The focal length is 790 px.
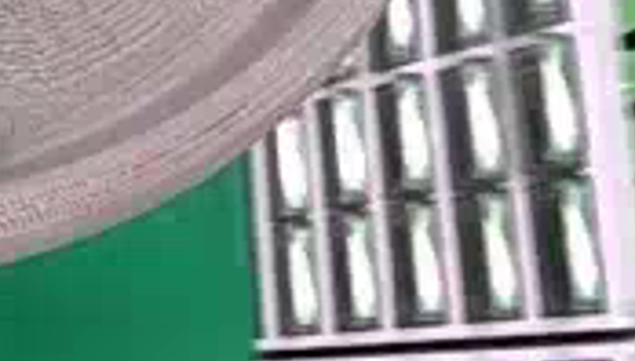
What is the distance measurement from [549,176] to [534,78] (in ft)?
0.18

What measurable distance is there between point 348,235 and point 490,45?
13.7 centimetres

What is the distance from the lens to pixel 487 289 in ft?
1.48

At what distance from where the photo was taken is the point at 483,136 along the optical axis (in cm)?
46.6

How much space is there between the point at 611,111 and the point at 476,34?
0.09 meters

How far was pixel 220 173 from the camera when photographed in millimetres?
513

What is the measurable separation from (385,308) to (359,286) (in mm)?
21

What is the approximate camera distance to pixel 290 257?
513mm

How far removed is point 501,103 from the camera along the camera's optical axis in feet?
1.52

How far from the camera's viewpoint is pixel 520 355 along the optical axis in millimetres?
434

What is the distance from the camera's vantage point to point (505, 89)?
0.47 m

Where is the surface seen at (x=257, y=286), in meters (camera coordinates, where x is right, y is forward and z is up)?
(-0.041, 0.522, -0.071)

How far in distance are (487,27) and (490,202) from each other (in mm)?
101

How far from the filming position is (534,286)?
0.44 metres

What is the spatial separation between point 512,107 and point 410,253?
3.92 inches

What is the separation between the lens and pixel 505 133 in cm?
46.0

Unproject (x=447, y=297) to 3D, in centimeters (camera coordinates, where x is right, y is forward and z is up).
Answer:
(7.3, 46.2, -6.7)

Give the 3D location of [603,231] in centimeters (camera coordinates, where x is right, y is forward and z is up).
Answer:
(14.7, 43.3, -2.8)
